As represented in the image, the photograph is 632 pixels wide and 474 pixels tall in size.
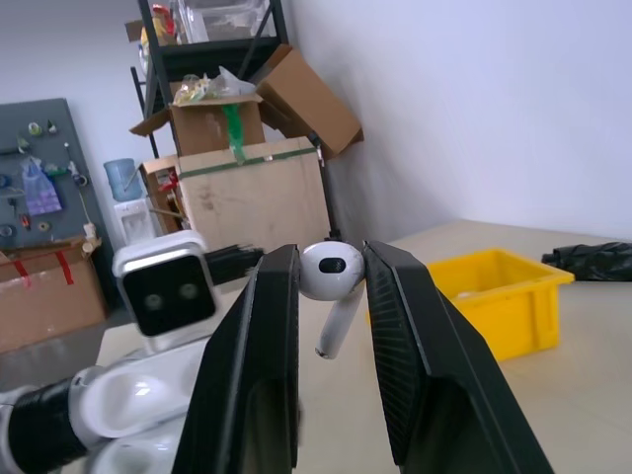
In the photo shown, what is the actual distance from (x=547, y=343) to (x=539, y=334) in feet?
0.054

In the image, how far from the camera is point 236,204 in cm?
106.3

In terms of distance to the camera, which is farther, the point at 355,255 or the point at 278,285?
the point at 355,255

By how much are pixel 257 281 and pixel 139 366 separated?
126mm

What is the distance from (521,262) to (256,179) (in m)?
0.775

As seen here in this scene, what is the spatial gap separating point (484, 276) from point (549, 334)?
124 millimetres

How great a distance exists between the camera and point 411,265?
0.080 meters

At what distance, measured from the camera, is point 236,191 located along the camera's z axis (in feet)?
3.477

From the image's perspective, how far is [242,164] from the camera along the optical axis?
1.060 meters

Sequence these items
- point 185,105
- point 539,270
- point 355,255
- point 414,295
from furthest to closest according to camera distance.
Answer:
point 185,105, point 539,270, point 355,255, point 414,295

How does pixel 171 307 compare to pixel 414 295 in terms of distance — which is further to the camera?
pixel 171 307

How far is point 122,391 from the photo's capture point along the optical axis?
0.543 ft

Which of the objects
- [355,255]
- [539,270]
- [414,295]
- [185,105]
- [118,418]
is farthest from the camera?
[185,105]

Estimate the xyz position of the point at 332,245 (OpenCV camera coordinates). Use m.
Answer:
(0.005, 0.002, 0.103)

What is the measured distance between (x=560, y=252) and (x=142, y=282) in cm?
56.2

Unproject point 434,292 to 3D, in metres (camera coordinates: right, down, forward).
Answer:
(0.023, 0.010, 0.072)

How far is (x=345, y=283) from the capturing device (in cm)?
9.6

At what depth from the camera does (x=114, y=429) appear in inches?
6.22

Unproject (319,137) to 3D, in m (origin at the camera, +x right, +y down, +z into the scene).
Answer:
(0.024, -0.296, 1.157)

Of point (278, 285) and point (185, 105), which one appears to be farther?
point (185, 105)

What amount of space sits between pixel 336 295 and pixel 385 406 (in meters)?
0.030

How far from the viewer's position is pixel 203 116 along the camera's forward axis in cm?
103.0

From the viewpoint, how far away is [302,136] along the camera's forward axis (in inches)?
44.38
